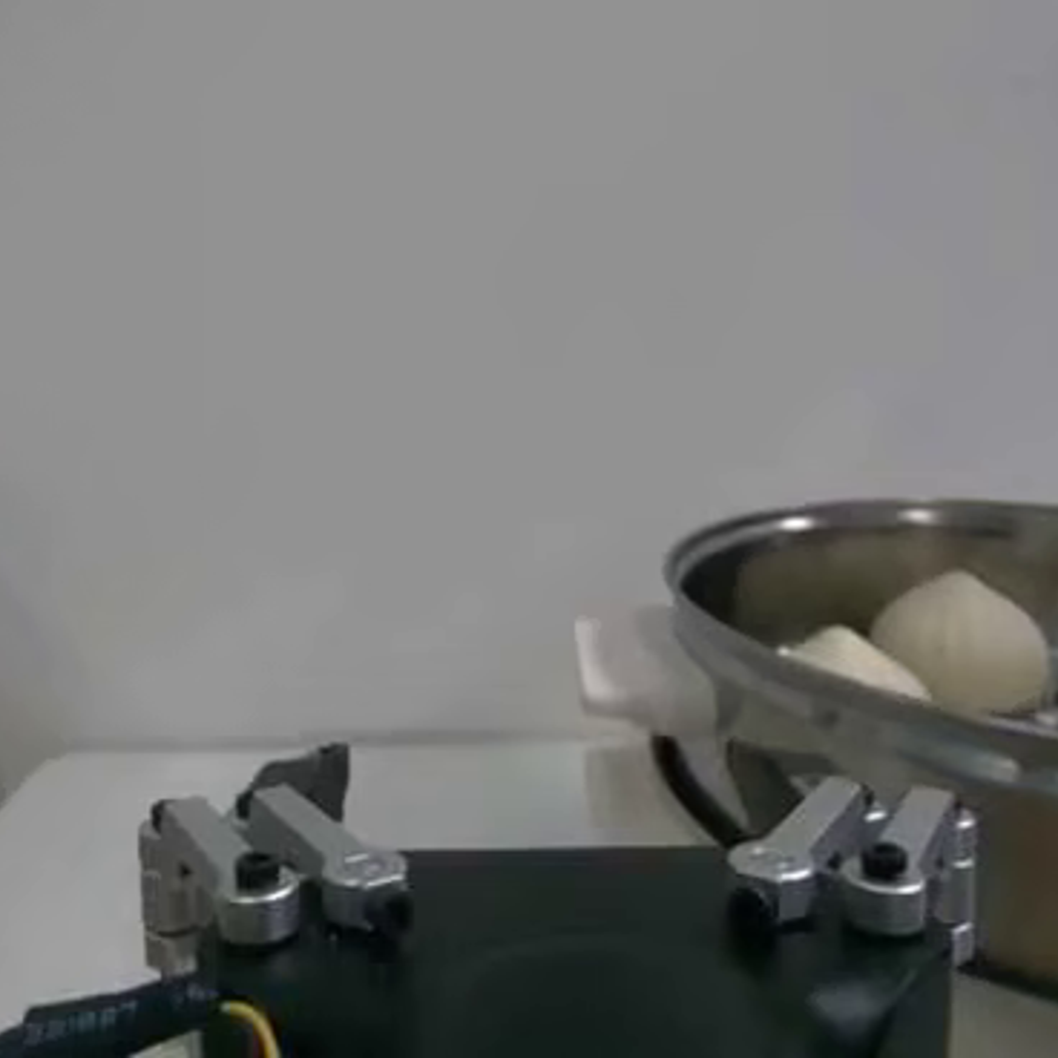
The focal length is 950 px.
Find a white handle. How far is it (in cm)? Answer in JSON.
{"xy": [645, 688], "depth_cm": 32.5}
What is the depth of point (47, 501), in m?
0.663
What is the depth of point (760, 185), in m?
0.623
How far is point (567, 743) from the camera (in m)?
0.702
